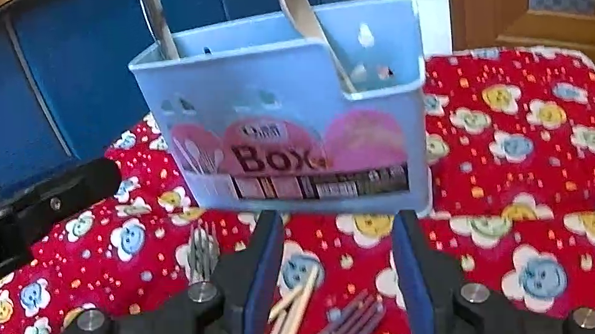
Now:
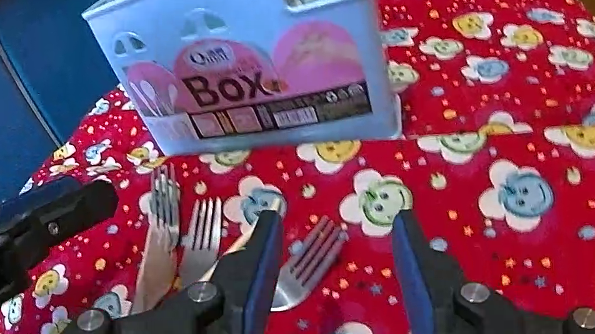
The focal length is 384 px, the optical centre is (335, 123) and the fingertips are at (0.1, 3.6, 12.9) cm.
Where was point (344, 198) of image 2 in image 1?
[380, 272]
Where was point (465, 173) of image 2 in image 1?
[492, 257]
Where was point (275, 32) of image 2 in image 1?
[329, 115]
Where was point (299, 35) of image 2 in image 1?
[351, 121]
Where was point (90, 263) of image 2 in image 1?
[123, 307]
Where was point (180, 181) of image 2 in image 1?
[219, 238]
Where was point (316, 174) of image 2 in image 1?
[354, 246]
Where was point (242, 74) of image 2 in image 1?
[291, 149]
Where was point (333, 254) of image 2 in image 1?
[371, 326]
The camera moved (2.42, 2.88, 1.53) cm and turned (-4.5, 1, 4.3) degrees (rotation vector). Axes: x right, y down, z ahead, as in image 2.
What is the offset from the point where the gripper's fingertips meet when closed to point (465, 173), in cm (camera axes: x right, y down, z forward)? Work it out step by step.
Same point in image 1: (492, 257)
Lens distortion: too large to triangulate
Estimated depth ≈ 19.4 cm
Right of the camera ≈ 6.8 cm
Down from the camera ≈ 2.6 cm
Offset = (right, down, depth) − fingertips = (6.8, 2.6, 19.4) − (0.1, 3.6, 12.9) = (6.7, -1.0, 6.5) cm
Is that point where the fingertips would close? no
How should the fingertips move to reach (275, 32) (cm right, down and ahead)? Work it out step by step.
Same point in image 1: (329, 115)
Lens distortion: too large to triangulate
Estimated depth ≈ 20.4 cm
Right of the camera ≈ -3.3 cm
Down from the camera ≈ -5.0 cm
Offset = (right, down, depth) − fingertips = (-3.3, -5.0, 20.4) − (0.1, 3.6, 12.9) = (-3.4, -8.6, 7.5) cm
Is that point where the fingertips would close? no
